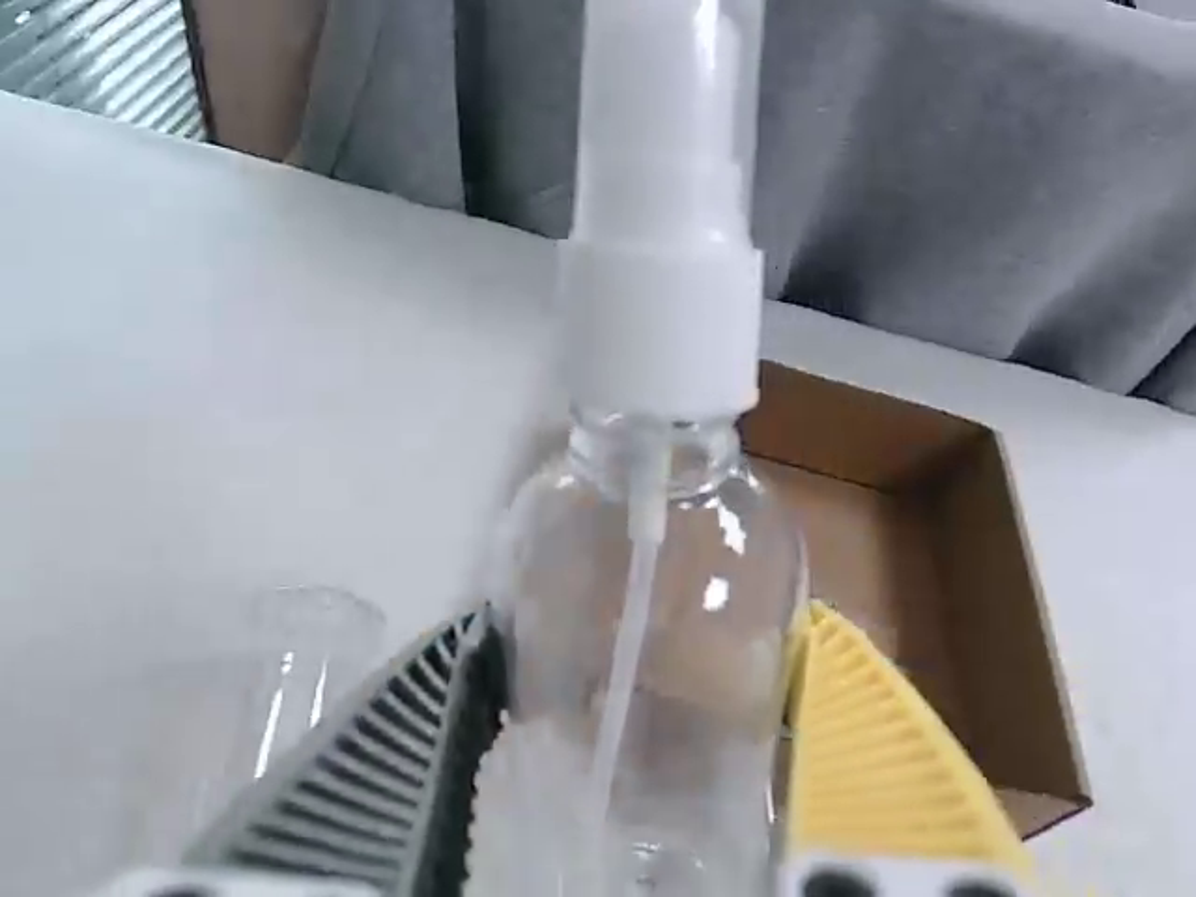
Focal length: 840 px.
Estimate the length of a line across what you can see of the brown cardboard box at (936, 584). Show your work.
True size ≈ 16.6 cm
Opposite edges: (846, 385), (1048, 827)
Size in the image = √((1048 − 846)² + (827 − 385)²) = 486 px
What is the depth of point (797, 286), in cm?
47.6
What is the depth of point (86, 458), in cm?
29.9
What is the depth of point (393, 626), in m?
0.28
